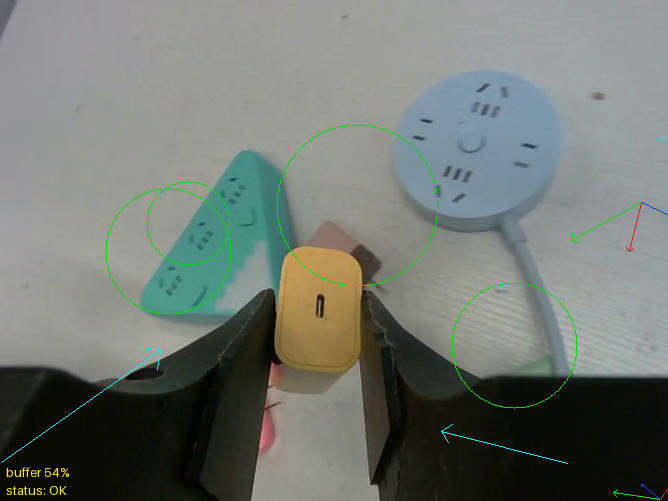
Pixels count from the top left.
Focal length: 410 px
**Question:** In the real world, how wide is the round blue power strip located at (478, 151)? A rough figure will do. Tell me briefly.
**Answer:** About 0.10 m, judging by the image.

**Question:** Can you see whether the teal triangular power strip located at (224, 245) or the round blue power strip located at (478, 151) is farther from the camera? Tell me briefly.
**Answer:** The teal triangular power strip, I'd say.

